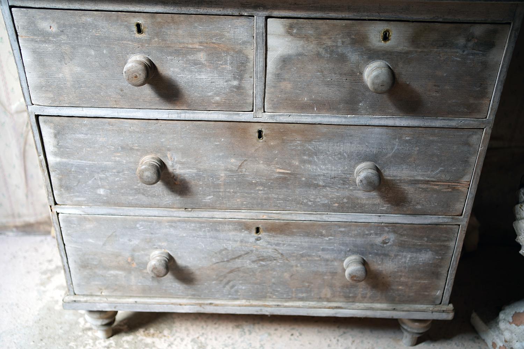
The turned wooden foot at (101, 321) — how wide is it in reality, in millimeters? I'd put it at 83 mm.
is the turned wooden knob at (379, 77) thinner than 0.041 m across No
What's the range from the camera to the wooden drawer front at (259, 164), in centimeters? Approximately 112.1 cm.
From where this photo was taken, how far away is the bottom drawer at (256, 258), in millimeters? I'd say 1216 mm.
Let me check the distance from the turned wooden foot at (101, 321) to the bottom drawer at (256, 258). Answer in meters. Around 0.441 m.
